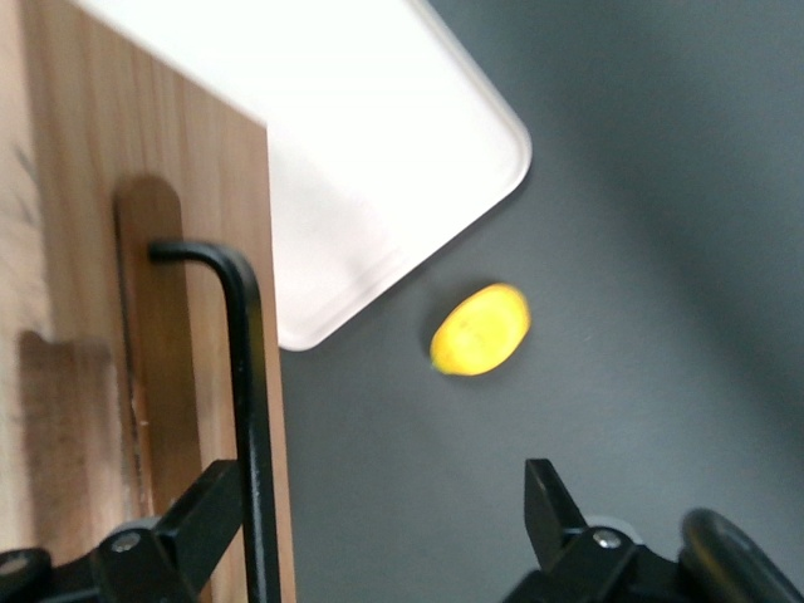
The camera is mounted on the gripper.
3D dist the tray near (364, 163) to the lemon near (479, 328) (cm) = 16.6
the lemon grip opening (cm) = 5.4
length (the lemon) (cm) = 8.8
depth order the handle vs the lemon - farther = lemon
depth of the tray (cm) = 40.3
